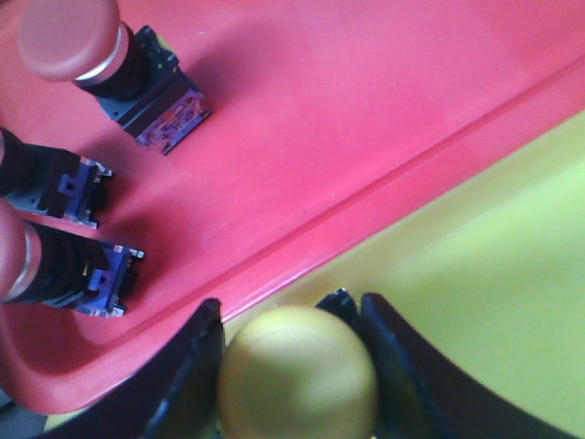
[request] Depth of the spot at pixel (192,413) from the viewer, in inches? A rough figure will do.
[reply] 3
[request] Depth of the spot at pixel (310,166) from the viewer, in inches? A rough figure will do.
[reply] 8
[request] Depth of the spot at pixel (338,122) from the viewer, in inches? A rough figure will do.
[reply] 8
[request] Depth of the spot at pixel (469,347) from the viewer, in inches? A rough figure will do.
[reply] 7
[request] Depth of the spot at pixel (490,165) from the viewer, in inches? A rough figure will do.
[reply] 6
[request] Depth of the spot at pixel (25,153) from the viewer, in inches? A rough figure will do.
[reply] 7
